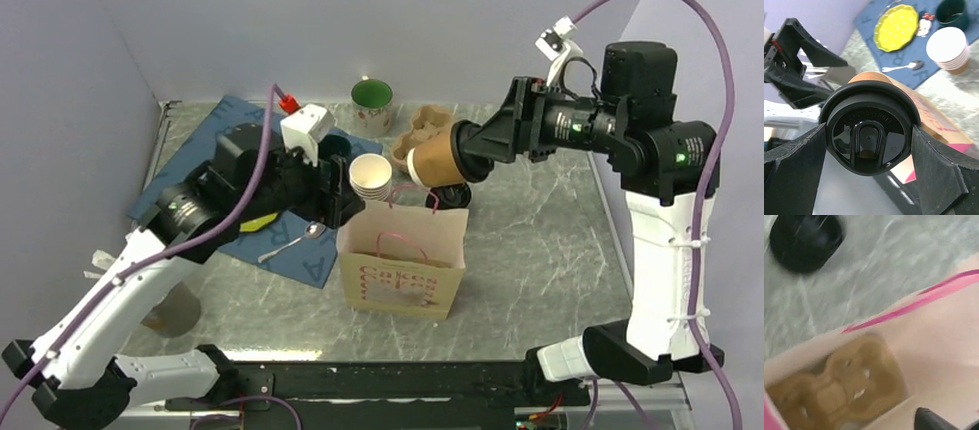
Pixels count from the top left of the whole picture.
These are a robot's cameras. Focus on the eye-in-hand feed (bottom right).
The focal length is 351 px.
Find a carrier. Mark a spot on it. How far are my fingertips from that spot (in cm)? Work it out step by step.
Where the fingertips would meet: pixel (830, 413), depth ≈ 14.9 cm
Carrier: pixel (828, 392), depth ≈ 45.2 cm
Forward = object depth - fingertip depth = 45.2 - 14.9 = 30.3 cm
Right of the fingertips ≈ -1.4 cm
Down from the fingertips ≈ 0.9 cm
Distance = √(forward² + right² + down²) = √(30.3² + (-1.4)² + 0.9²) = 30.3 cm
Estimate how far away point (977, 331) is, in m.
0.32
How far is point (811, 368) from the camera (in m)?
0.46
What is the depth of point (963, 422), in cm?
28.1
